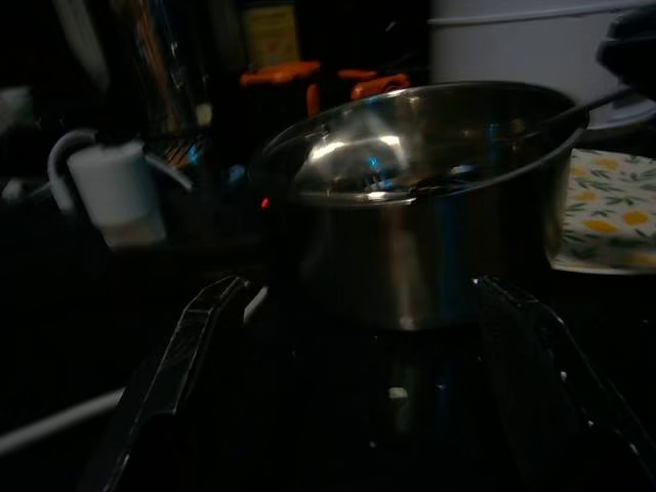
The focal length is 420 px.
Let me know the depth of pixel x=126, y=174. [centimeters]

20.8cm

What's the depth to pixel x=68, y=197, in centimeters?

26.9cm

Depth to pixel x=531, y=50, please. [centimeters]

36.7cm

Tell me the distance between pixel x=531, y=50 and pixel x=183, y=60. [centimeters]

31.3cm

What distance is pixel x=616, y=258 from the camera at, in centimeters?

20.4cm

